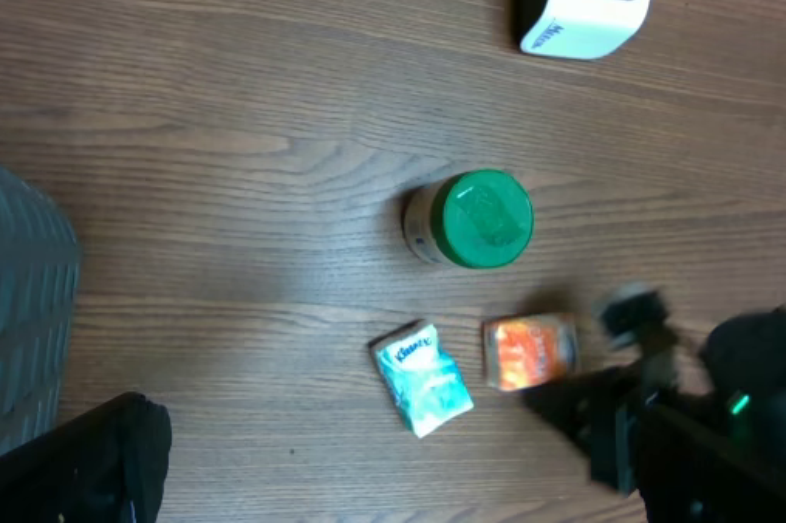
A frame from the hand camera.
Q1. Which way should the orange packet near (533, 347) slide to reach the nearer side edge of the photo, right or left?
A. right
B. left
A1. A

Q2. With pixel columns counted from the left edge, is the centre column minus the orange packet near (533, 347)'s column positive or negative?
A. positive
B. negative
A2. B

